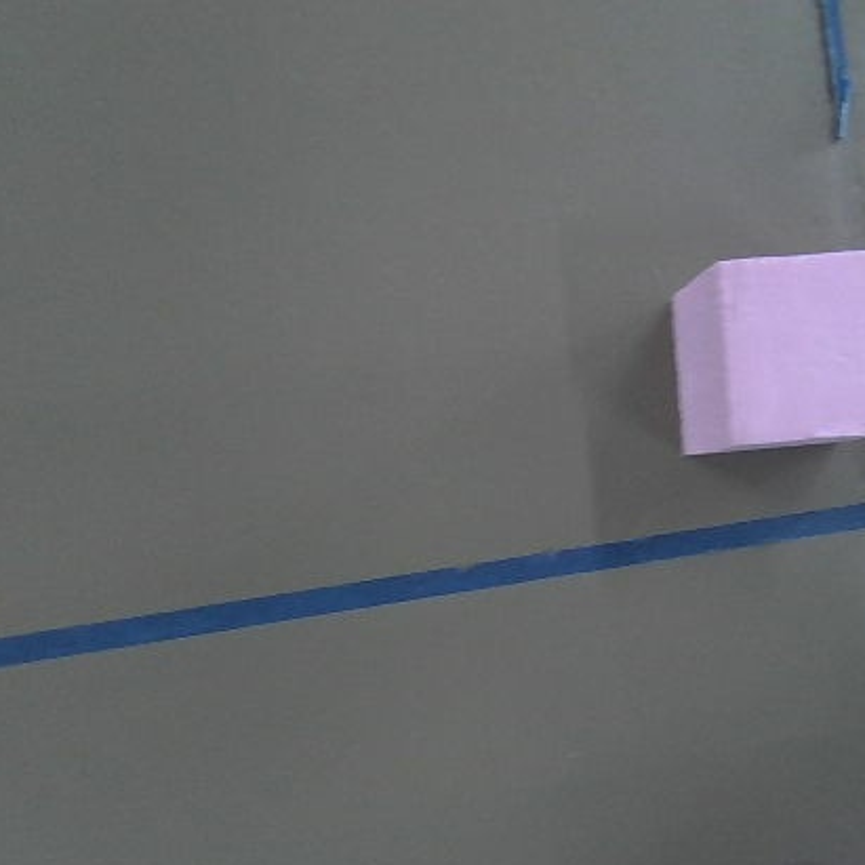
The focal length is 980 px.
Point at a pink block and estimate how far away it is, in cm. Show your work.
Location: (788, 342)
Endpoints: (785, 258), (799, 442)
Apparent size = √((799 - 785)² + (442 - 258)²) = 185 px
True size ≈ 6.0 cm
Depth = focal length × true size / apparent size = 980 × 6.0 / 185 = 31.8 cm
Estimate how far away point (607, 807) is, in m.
0.366
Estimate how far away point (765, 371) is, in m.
0.315
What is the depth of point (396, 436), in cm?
35.5
